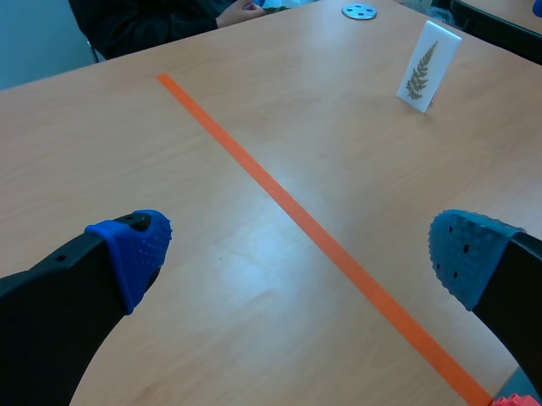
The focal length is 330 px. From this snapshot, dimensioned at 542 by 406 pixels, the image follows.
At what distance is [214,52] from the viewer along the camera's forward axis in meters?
0.587

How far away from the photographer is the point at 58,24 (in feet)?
2.844

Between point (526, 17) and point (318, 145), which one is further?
point (526, 17)

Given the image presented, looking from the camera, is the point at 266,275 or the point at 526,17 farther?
the point at 526,17

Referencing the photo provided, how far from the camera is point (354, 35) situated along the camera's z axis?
0.643 m

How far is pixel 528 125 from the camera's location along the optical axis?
49.6cm

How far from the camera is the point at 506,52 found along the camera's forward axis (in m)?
0.632

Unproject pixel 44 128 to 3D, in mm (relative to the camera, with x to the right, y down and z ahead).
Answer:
(-314, -111, 452)

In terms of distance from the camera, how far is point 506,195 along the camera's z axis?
0.408 metres

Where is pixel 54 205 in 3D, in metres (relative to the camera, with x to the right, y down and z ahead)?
(-0.249, -0.005, 0.375)

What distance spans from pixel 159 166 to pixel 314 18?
492 millimetres

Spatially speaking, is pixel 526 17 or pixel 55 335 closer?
pixel 55 335

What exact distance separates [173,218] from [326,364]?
8.54 inches

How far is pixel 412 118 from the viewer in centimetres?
49.3

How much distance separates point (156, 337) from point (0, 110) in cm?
42.5

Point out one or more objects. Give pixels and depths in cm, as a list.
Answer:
- card (428, 68): 46.9 cm

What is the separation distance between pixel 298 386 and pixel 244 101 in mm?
390

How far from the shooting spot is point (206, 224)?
366 mm
